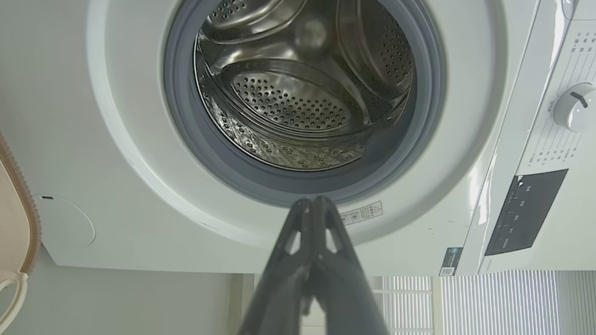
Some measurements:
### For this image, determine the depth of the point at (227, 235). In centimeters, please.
Roughly 56.3cm from the viewpoint.

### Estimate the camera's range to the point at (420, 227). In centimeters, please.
51.8cm from the camera.

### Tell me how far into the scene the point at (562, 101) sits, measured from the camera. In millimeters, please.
Somewhere near 412mm.

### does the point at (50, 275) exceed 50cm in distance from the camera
yes

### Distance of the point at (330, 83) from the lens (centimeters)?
The depth is 83.0cm.

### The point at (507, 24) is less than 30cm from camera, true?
no

